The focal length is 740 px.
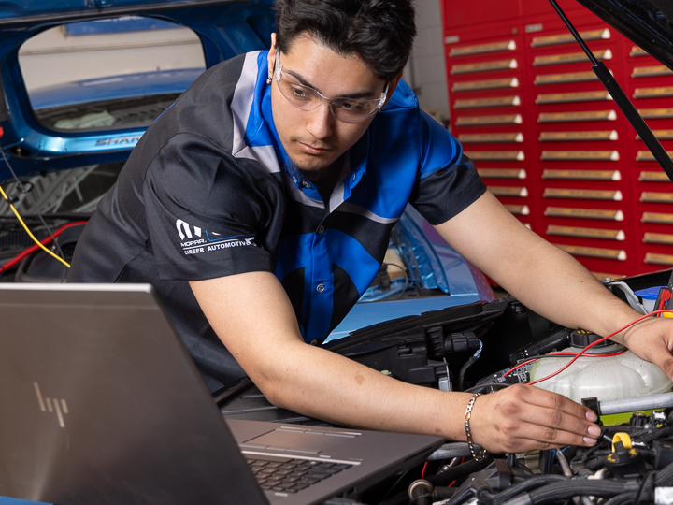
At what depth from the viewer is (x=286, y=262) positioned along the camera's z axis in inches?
51.4

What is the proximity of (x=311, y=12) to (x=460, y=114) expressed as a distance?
367 centimetres

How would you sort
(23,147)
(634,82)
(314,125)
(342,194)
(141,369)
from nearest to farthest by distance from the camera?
(141,369), (314,125), (342,194), (23,147), (634,82)

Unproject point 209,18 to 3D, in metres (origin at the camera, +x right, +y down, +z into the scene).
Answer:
(-0.35, -0.64, 2.02)

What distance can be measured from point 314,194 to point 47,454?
2.10ft

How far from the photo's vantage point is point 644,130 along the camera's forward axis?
1310 millimetres

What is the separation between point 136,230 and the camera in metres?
1.30

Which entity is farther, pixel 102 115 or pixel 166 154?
pixel 102 115

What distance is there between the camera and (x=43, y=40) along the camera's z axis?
18.1 ft

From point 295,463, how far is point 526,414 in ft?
0.87

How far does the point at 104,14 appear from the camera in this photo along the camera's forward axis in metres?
1.92

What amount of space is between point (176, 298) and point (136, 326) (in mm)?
702

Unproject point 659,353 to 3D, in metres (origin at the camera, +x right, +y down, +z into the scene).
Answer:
(0.44, 0.14, 1.00)

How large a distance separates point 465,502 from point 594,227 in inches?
137

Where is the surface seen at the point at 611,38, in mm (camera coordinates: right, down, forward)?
(1311, -1017, 3476)

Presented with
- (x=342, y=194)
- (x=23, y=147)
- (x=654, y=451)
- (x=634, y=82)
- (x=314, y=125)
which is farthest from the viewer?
(x=634, y=82)

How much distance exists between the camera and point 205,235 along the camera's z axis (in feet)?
3.42

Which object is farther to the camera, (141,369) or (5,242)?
(5,242)

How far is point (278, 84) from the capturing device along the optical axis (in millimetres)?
1061

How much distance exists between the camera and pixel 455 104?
449cm

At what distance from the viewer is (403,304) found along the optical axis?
73.5 inches

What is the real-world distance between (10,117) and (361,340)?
1.43m

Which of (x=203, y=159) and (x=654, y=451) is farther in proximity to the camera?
(x=203, y=159)
